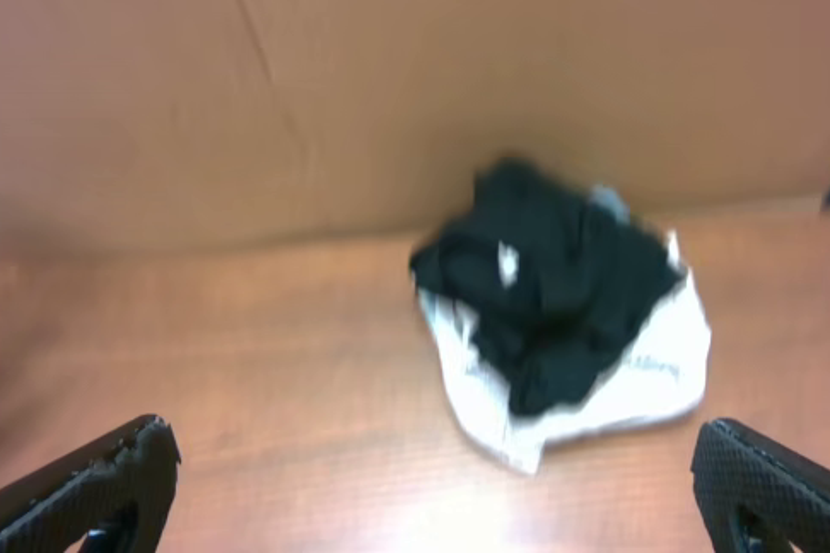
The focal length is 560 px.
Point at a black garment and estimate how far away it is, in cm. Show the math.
Location: (562, 320)
Edges: (456, 218), (618, 355)
Size in pixels = √((618 - 456)² + (355 - 218)²) = 212 px
True size ≈ 19.8 cm
Depth = focal length × true size / size in pixels = 560 × 19.8 / 212 = 52.3 cm
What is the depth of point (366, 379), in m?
0.623
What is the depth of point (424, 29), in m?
0.485
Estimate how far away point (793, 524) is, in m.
0.071
